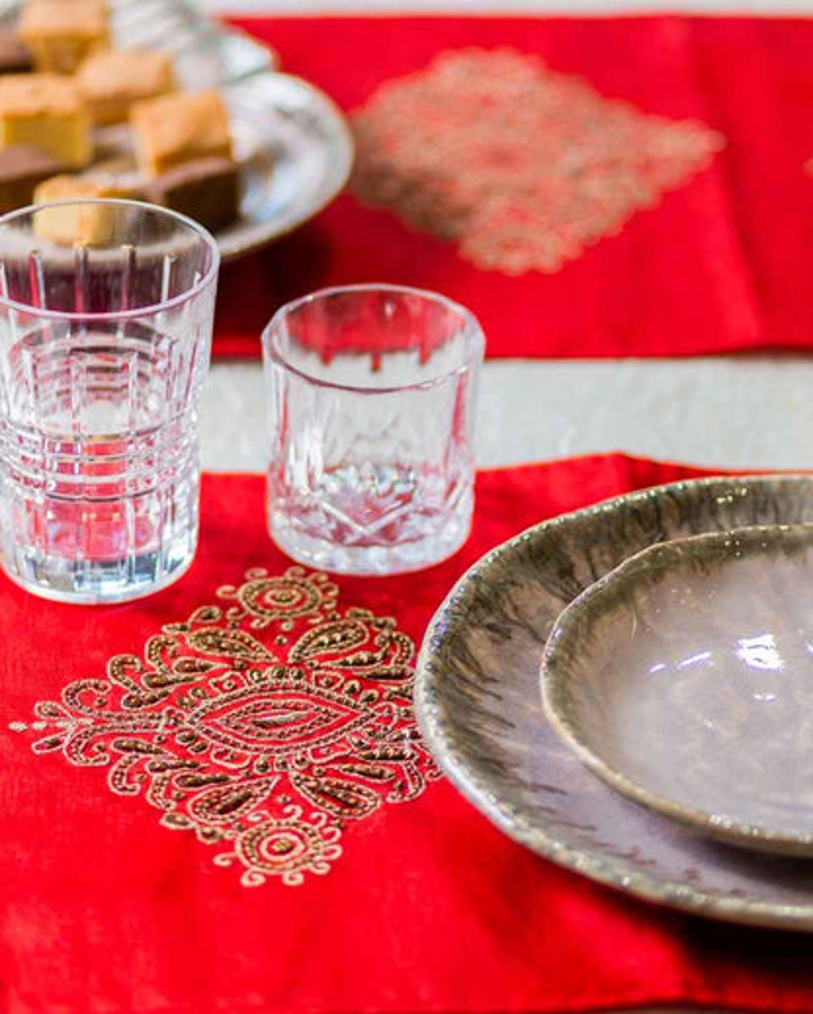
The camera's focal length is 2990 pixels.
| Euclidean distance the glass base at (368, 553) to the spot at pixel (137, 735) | 133 millimetres |
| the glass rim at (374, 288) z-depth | 1144 millimetres |
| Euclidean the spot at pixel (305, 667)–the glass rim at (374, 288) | 187 millimetres |
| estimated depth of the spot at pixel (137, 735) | 988 millimetres |
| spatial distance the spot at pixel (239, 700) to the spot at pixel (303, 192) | 369 millimetres |
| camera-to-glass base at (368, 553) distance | 1081 millimetres |
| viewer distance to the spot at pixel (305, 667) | 1020 millimetres |
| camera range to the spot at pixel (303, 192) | 1312 millimetres |
